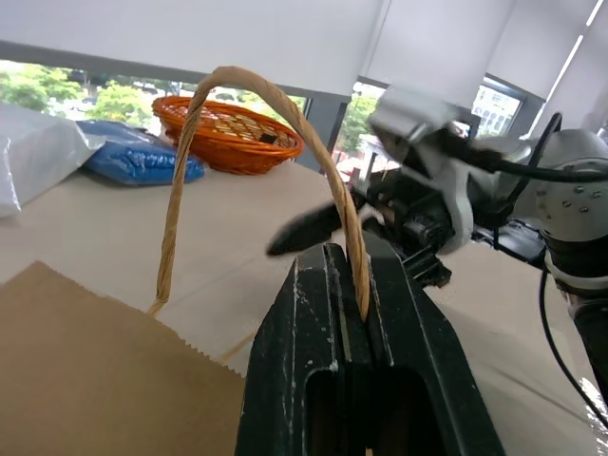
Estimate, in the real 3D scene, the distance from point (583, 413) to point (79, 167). About 63.2 centimeters.
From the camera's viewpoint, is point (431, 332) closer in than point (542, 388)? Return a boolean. True
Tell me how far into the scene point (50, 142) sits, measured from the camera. About 40.5 centimeters.
